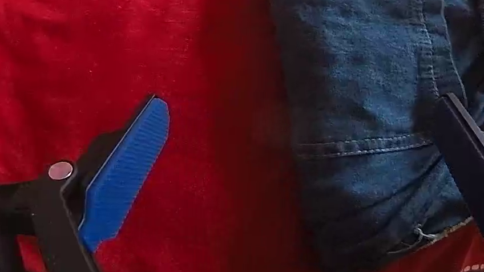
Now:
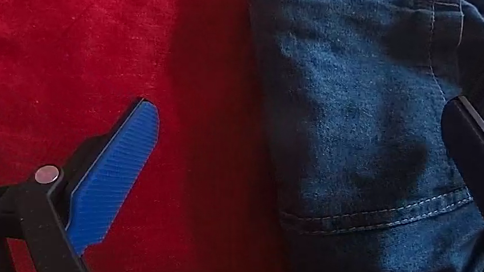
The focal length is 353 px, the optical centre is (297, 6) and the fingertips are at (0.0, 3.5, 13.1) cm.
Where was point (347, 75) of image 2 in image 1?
[353, 31]
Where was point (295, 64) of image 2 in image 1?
[310, 26]
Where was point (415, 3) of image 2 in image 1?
out of view
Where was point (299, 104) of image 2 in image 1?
[315, 55]
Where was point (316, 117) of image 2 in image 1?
[329, 64]
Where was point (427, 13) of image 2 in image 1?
out of view
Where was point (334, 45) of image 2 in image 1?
[342, 8]
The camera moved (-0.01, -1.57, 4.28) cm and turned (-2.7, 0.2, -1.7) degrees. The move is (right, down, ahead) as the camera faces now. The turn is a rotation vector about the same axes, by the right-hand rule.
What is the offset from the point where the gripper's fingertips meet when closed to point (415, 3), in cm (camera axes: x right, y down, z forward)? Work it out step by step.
Match in image 1: out of view, so can't triangulate
Estimated depth: about 14.0 cm
Right of the camera: about 4.9 cm
Down from the camera: about -0.1 cm
Offset = (right, down, depth) - fingertips = (4.9, -0.1, 14.0) - (0.0, 3.5, 13.1) = (4.9, -3.6, 0.9) cm
Is that point where the fingertips would close? no
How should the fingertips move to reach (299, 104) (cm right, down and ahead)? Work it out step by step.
Match in image 1: (315, 55)
Lens distortion: small
Without the rotation = (315, 55) rotated by (2.7, -0.2, 1.7) degrees = (312, 39)
Parallax in y = 39 - 104 = -65 px
Pixels from centre = 39 - 6 = 33 px
Depth = (focal length * move down - pixels from centre * move ahead) / parallax = (353 * (-1.57) - 33 * 4.28) / (-65) = (-554.21 - 141.24) / (-65) = -695.45 / (-65) = 10.7 cm
Right of the camera = (x - centre x) * depth / focal length = (299 - 297) * 10.7 / 353 = 0.1 cm
Down from the camera = (y - centre y) * depth / focal length = (104 - 6) * 10.7 / 353 = 3.0 cm
Offset = (right, down, depth) - fingertips = (0.1, 3.0, 10.7) - (0.0, 3.5, 13.1) = (0.1, -0.5, -2.4) cm
Is that point where the fingertips would close? maybe
